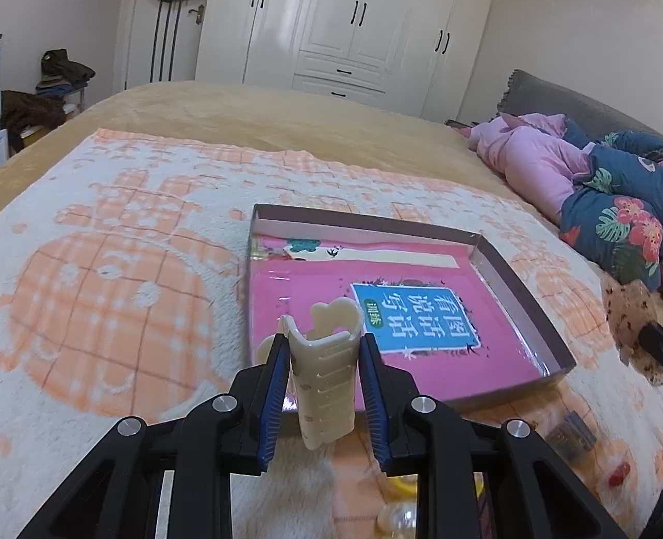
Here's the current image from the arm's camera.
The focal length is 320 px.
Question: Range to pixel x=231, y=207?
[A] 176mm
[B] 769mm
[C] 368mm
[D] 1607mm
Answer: [C] 368mm

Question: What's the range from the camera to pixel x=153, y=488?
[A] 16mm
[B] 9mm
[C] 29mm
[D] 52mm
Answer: [D] 52mm

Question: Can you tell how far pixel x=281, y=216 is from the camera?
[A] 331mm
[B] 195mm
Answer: [A] 331mm

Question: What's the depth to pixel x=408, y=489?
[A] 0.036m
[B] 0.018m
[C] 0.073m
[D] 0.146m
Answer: [D] 0.146m

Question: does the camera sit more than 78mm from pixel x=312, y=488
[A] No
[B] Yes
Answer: [B] Yes

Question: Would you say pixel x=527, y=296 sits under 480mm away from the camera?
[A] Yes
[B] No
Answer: [A] Yes

